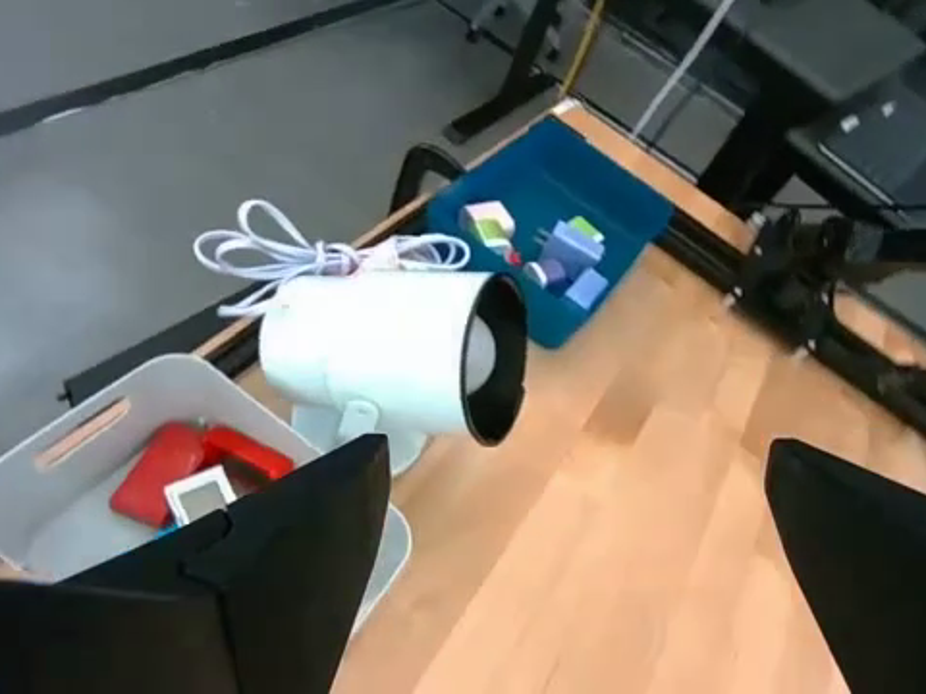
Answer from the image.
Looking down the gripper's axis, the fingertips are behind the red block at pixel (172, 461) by 25.3cm.
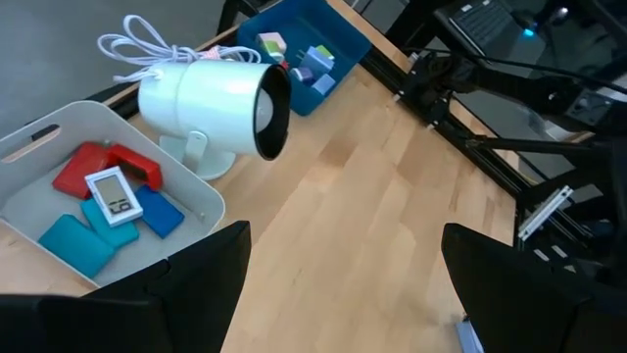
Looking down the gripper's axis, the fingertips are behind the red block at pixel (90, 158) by 25.3cm.
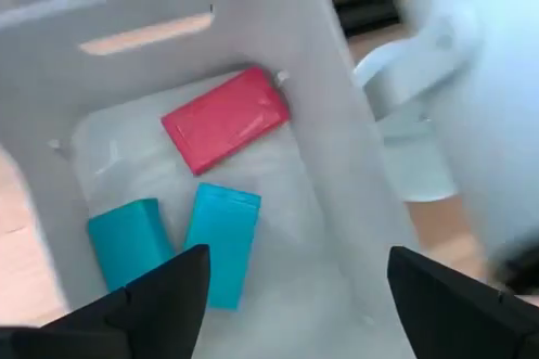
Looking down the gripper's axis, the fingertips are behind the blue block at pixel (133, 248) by 5.7cm.
